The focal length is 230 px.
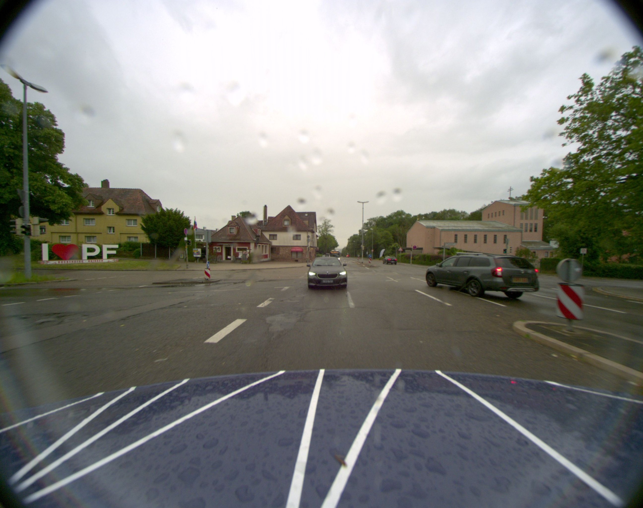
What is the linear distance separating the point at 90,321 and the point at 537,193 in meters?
19.6

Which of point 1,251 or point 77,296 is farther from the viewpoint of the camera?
point 1,251

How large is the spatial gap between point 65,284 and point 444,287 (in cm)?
1963

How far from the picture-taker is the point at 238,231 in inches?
1396

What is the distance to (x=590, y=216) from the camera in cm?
1175

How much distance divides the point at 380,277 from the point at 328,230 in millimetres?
51696

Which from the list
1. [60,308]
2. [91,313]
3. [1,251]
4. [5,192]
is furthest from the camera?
[1,251]

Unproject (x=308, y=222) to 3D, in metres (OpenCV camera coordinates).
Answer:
(-2.82, -6.99, 46.24)

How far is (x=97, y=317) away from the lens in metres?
6.27

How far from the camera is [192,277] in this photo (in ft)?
54.2

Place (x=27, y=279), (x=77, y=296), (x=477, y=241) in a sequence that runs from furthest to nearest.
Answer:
(x=477, y=241), (x=27, y=279), (x=77, y=296)

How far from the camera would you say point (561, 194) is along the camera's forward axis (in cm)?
1326

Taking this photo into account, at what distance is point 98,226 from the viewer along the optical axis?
112 feet

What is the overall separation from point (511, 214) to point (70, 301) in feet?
268

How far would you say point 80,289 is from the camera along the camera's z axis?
1072 cm

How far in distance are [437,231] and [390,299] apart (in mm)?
60095

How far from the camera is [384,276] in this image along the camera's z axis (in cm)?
1568

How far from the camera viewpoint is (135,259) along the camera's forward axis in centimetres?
2763

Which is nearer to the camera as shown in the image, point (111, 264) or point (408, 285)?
point (408, 285)

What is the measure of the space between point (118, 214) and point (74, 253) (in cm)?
1661

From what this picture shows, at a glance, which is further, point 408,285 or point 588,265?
point 588,265

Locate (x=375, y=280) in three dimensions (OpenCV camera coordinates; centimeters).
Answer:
(317, 144, 1347)

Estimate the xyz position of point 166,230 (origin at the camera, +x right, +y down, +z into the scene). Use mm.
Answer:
(-19116, -3254, 27699)
